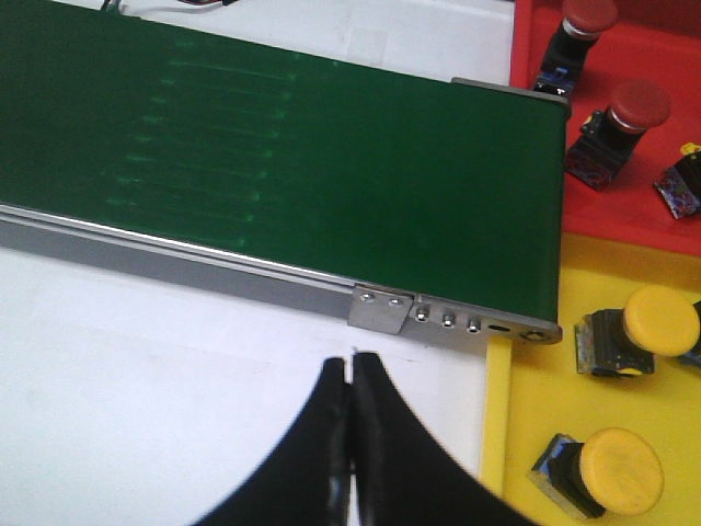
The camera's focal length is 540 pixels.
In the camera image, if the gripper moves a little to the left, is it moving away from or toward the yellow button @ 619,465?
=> away from
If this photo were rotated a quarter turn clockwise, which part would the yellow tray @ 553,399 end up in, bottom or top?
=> bottom
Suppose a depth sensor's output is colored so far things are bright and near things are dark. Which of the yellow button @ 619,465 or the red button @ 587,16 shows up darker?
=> the yellow button
